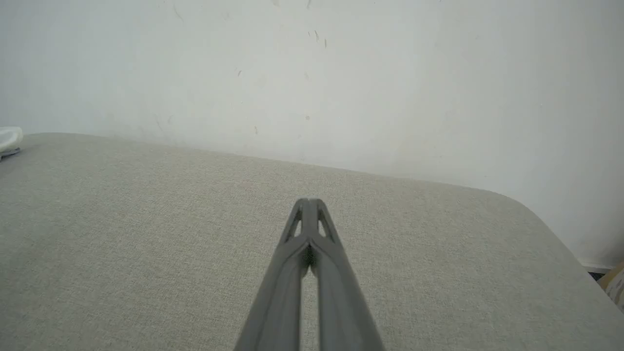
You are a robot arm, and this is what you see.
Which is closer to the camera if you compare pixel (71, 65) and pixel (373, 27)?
pixel (373, 27)
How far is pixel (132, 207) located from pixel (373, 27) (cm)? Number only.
46.3
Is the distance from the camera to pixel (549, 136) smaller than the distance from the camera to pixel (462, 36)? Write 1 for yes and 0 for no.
0
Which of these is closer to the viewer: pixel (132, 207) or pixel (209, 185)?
pixel (132, 207)
